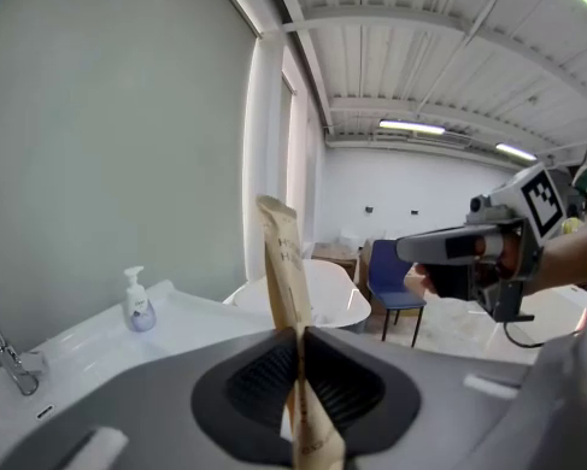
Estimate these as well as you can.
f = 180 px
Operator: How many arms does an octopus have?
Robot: An octopus has eight arms.
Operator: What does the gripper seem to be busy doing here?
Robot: Holding a slim paper packet
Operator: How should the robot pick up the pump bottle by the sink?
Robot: Grip it gently around the body and keep it upright, without pressing the pump on top.
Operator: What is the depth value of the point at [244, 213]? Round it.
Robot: 4 ft
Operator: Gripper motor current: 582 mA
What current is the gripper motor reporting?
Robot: The gripper motor current is 582 mA.
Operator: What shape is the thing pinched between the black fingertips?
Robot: It is long, narrow and fairly flat, like a strip.
